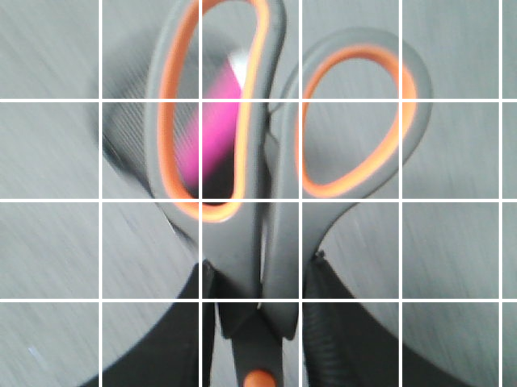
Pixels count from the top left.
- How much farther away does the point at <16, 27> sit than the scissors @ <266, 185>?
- 11.3 in
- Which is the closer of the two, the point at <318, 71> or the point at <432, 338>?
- the point at <318, 71>
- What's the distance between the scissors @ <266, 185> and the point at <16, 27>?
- 16.3 in
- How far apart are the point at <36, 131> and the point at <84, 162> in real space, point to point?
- 2.4 in
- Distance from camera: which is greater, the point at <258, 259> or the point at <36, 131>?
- the point at <36, 131>
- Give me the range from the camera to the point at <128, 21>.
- 15.5 in
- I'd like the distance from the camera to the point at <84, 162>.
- 12.6 in
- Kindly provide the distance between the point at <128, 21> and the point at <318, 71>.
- 13.5 in
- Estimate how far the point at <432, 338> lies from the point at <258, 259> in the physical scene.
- 6.3 in
